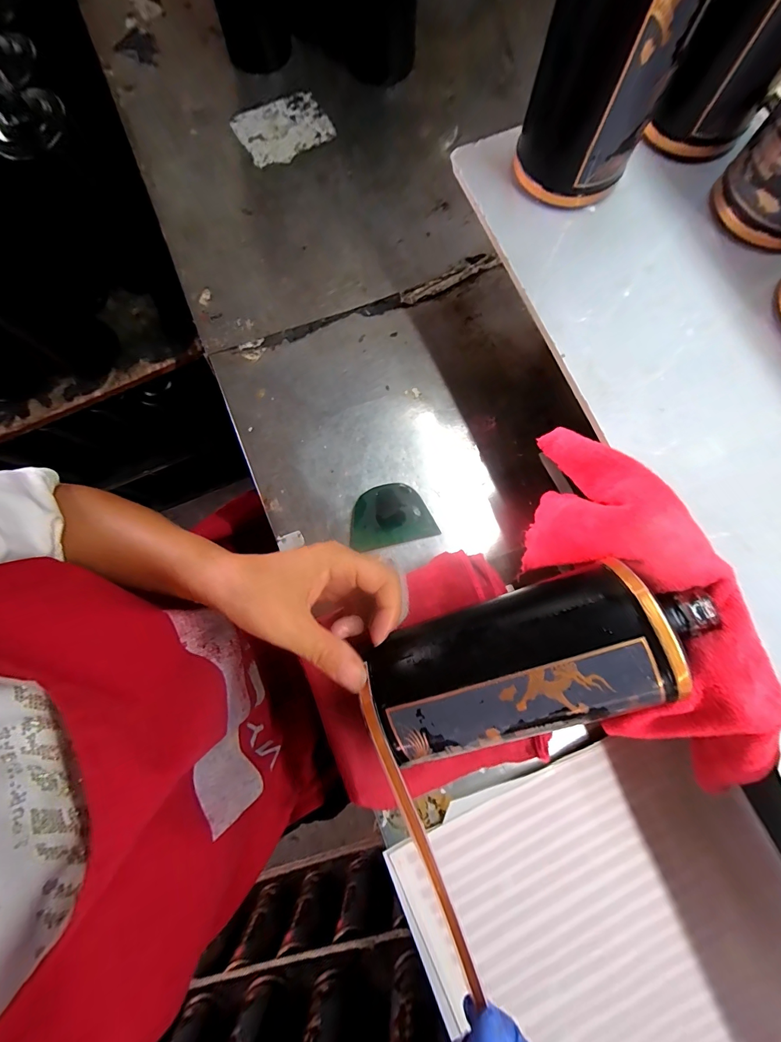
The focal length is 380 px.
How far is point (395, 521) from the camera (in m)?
0.345
